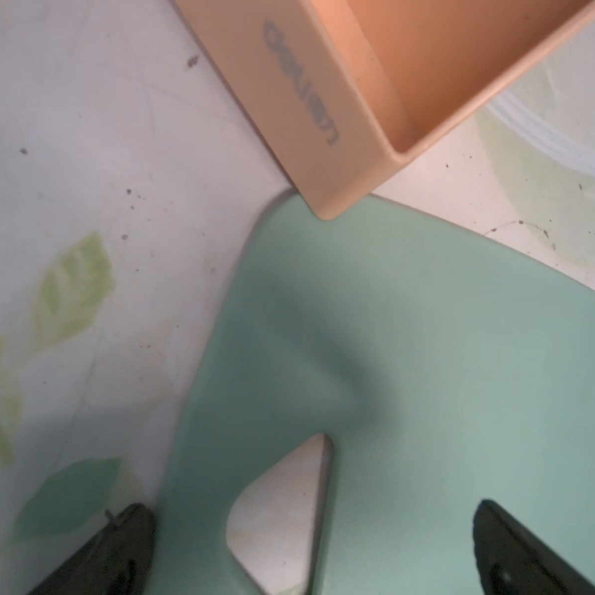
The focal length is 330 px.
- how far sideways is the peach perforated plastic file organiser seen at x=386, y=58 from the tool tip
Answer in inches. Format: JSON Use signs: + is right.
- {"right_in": 1.1}
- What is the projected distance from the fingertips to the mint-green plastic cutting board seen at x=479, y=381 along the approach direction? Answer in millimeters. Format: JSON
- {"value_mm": 56}
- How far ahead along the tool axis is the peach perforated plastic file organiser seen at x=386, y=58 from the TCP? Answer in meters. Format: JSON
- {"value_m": 0.089}
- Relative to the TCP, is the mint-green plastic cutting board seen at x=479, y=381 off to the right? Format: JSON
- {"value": true}
